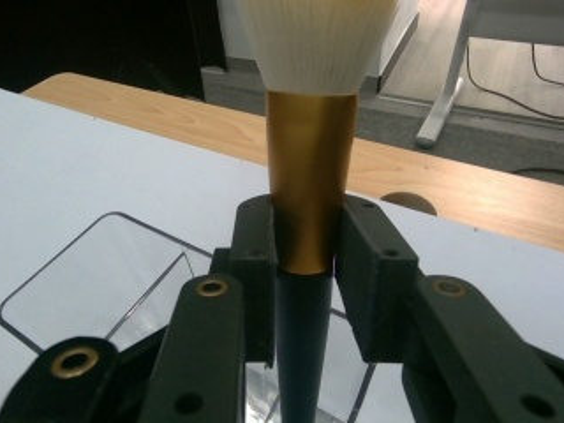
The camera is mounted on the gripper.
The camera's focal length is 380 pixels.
Seen from the camera, the surface at (240, 62) lies at a depth of 1.921 m.
From the viewpoint of this photo, the organizer seen at (94, 282) is 0.171 m away.
From the viewpoint of this photo, the surface at (83, 39) is 1.193 m away.
From the lens, the surface at (519, 78) is about 1.751 m away.
As far as I can tell, the surface at (230, 191) is 0.329 m from the camera.
From the lens, the surface at (508, 268) is about 0.257 m away.
A straight line from the organizer seen at (94, 282) to the surface at (230, 191) would be 0.170 m long.
